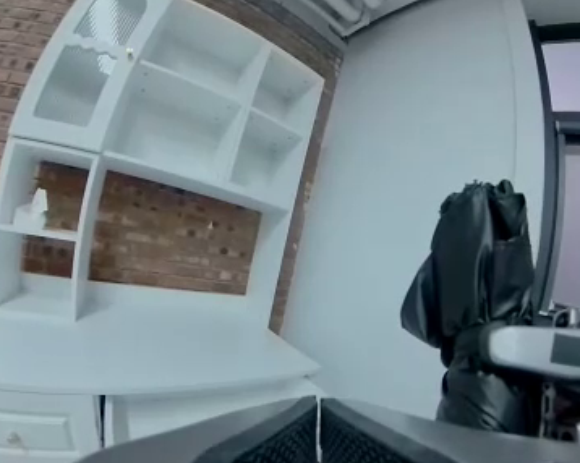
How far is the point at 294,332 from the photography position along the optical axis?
132.0 cm

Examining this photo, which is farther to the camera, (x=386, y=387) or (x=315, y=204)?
(x=315, y=204)

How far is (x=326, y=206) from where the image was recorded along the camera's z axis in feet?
4.545

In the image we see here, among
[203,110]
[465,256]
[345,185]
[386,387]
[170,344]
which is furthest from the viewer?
[345,185]

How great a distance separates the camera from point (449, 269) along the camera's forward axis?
0.165m

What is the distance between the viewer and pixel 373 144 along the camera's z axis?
1235 millimetres

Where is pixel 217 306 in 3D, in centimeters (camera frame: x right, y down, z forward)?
(-34.7, 34.8, 110.8)

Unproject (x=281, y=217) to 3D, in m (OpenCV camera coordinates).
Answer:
(-0.040, -0.062, 1.099)

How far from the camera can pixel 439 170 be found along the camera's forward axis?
2.991 feet

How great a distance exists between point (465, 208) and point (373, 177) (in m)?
1.079

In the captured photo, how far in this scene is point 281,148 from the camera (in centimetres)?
121.6

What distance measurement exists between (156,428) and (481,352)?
63.8 cm

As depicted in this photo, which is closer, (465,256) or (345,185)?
(465,256)

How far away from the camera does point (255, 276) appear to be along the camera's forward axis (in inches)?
46.24

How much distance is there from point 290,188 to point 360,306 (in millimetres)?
611

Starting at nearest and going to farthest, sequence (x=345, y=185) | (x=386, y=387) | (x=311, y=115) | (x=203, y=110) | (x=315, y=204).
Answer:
(x=386, y=387) → (x=203, y=110) → (x=311, y=115) → (x=345, y=185) → (x=315, y=204)

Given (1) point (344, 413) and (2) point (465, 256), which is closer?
(1) point (344, 413)

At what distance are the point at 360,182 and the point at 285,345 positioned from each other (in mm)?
876

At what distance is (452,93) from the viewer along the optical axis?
93.8cm

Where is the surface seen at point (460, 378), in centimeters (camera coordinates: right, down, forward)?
(11.3, 9.4, 12.0)

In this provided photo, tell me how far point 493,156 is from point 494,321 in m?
0.951

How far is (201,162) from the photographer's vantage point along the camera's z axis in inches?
42.41

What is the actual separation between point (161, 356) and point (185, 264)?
60.5 centimetres
